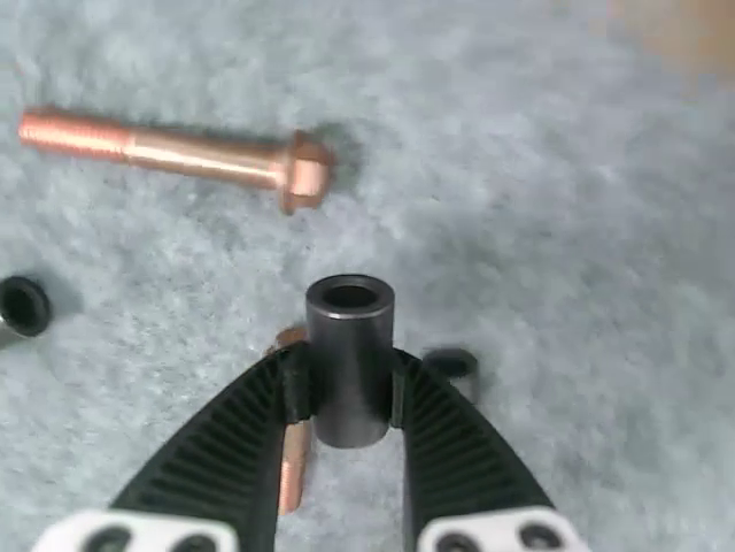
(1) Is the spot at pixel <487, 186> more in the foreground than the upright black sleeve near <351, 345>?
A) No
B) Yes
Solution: A
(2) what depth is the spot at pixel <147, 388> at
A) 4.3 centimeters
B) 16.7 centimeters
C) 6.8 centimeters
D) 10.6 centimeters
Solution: B
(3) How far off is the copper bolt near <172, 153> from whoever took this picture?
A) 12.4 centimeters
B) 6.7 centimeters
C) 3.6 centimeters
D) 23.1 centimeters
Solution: A
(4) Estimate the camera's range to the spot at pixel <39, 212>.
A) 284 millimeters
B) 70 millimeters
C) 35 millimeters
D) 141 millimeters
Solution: D
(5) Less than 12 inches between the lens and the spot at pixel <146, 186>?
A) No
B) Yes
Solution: B
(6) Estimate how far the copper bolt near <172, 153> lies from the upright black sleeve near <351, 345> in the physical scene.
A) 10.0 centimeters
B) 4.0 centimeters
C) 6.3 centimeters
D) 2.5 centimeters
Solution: C
